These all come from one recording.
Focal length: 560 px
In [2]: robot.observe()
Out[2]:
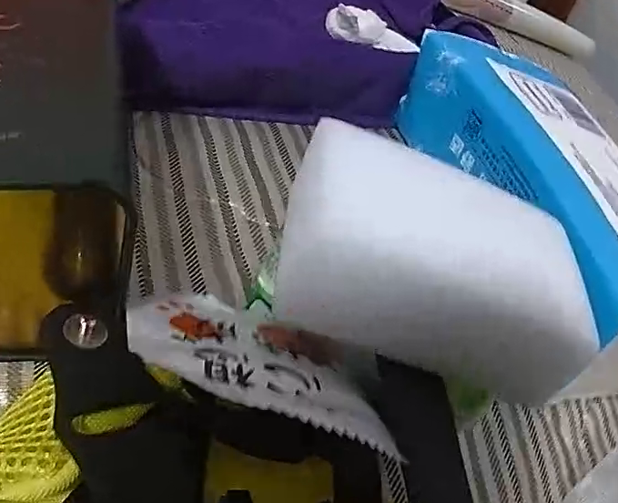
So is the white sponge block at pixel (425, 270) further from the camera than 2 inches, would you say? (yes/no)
yes
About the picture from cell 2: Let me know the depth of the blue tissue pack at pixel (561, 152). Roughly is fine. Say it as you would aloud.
eight inches
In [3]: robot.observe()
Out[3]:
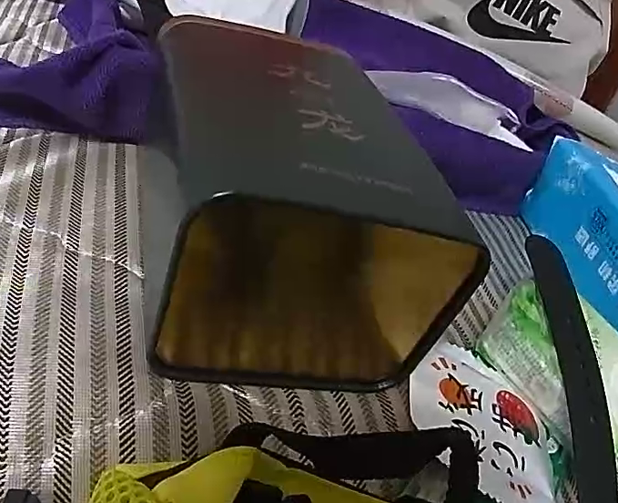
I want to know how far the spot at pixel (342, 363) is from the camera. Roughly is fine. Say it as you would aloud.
six inches
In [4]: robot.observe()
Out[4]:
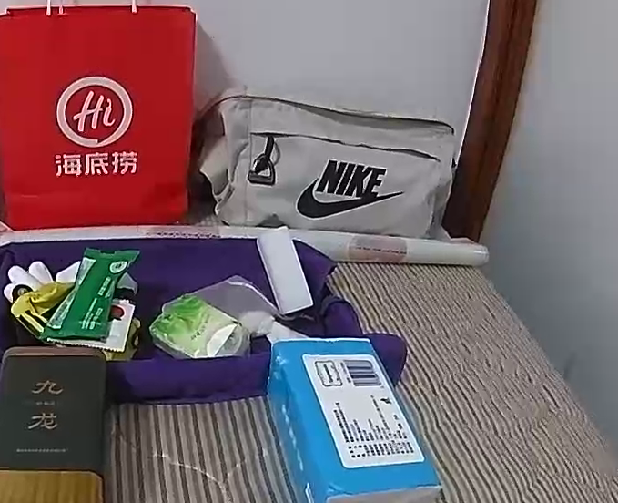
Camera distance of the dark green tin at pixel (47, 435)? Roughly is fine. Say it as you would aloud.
twelve inches
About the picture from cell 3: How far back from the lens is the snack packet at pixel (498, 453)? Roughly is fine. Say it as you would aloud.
six inches
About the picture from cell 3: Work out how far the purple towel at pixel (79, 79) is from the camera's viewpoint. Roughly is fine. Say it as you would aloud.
eight inches
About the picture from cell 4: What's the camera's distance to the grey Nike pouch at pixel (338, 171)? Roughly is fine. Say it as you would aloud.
twenty-eight inches
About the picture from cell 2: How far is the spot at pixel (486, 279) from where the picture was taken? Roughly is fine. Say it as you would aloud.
five inches
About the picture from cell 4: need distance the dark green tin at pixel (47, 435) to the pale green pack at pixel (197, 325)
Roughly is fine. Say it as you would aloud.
eight inches
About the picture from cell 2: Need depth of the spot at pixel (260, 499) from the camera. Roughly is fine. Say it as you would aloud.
four inches
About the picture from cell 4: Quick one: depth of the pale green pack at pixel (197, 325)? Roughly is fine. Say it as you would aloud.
nineteen inches
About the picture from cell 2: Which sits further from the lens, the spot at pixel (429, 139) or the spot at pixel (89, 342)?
the spot at pixel (429, 139)
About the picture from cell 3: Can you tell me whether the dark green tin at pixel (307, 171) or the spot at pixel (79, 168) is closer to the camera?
the dark green tin at pixel (307, 171)
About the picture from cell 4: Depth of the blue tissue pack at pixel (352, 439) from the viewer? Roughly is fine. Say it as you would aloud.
fifteen inches
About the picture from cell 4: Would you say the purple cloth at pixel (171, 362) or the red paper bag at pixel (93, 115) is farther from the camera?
the red paper bag
